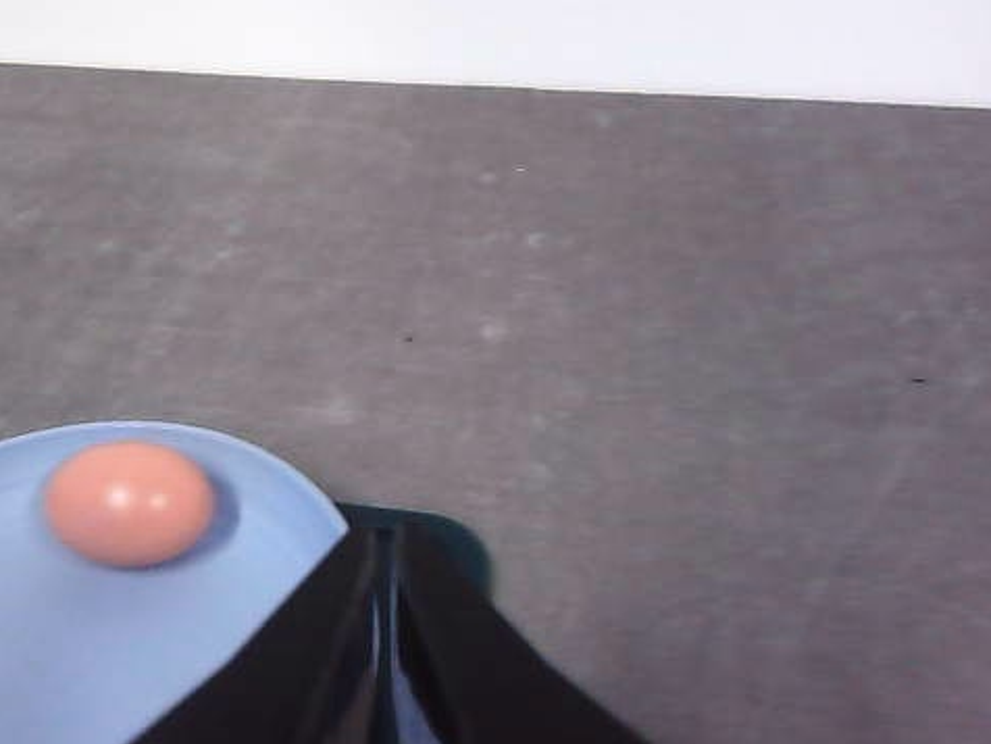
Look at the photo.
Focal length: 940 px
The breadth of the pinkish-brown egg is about 2.3 in.
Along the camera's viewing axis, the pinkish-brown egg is 12.3 in out.
